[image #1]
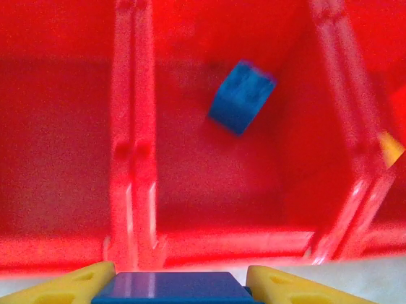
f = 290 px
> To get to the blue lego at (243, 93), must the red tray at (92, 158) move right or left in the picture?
right
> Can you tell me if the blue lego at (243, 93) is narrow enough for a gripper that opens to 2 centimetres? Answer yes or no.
no
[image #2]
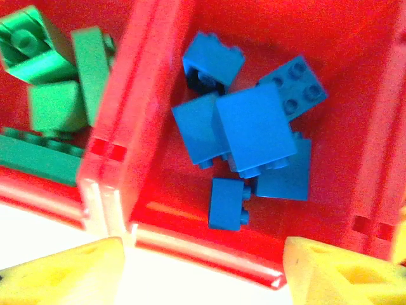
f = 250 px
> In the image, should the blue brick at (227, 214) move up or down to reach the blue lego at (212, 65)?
up
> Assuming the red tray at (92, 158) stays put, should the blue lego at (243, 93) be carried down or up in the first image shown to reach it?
down
